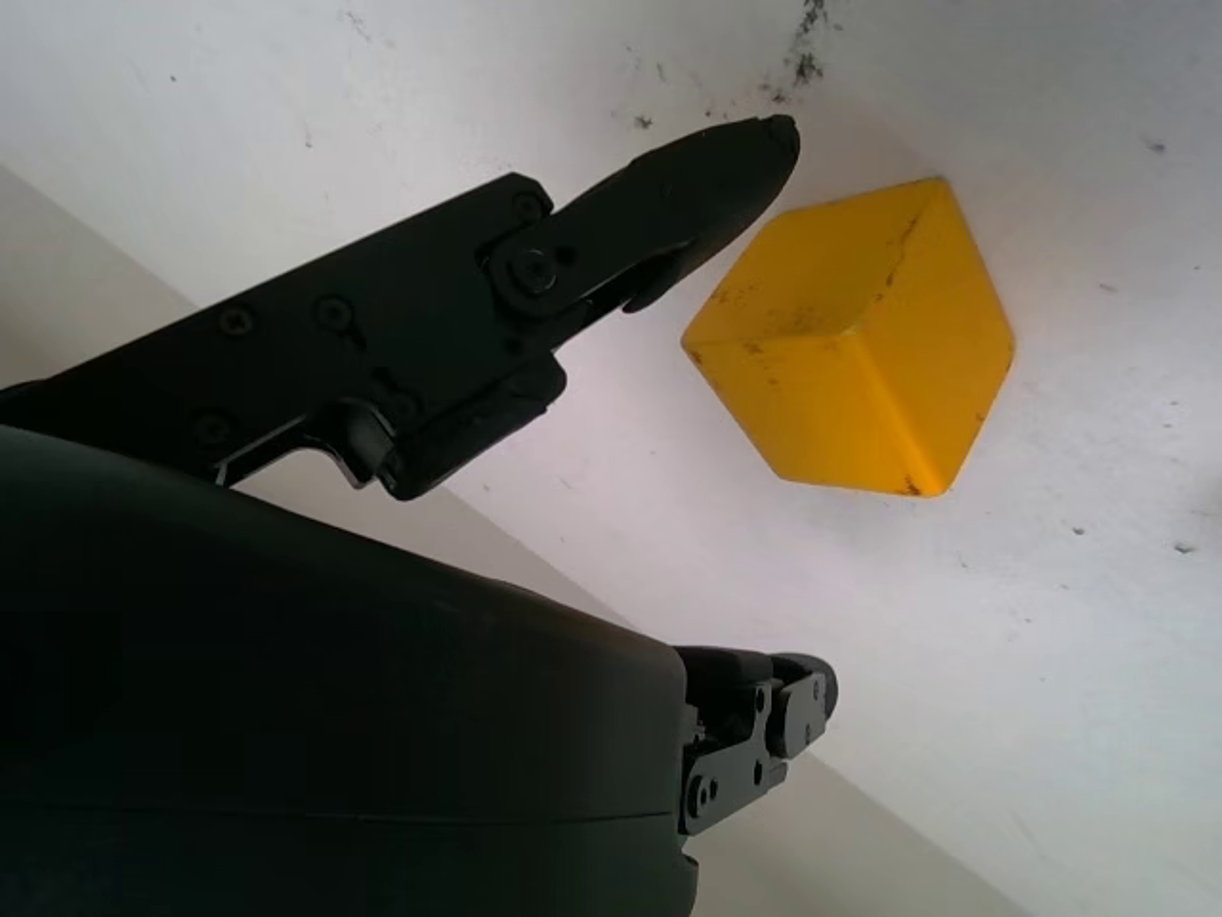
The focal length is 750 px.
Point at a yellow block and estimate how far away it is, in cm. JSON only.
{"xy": [856, 344], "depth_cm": 13.4}
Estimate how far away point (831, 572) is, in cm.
34.0
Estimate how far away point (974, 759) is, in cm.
43.9
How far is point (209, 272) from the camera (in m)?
0.543
